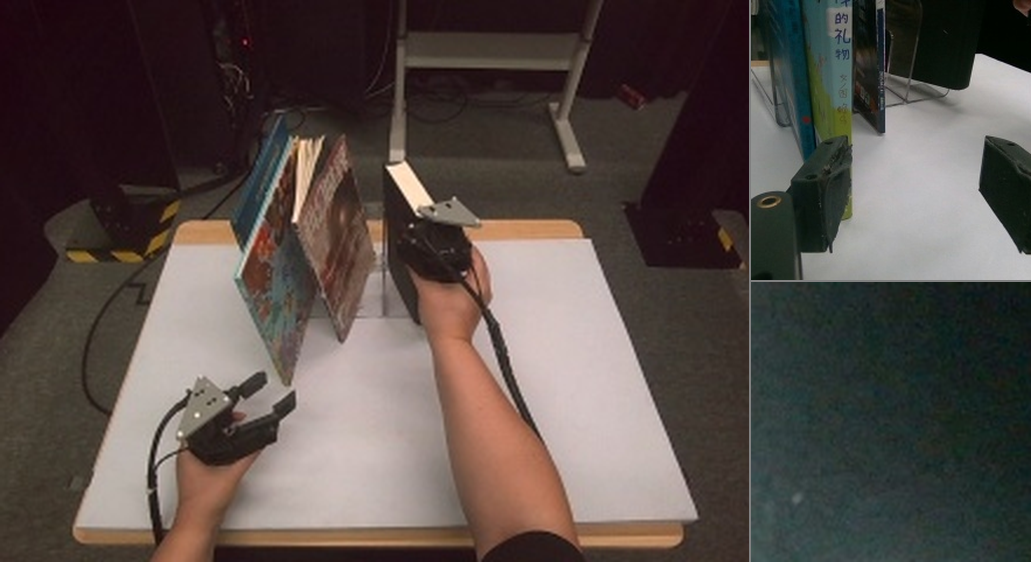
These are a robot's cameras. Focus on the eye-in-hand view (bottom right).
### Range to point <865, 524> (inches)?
Looks like 2.1 in.

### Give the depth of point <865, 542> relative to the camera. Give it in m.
0.055 m or so.

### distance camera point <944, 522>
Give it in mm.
It's roughly 52 mm from the lens.

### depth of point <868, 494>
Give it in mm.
Somewhere near 51 mm.

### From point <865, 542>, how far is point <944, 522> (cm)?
It's about 0.8 cm.

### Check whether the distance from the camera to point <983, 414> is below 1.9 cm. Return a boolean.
false

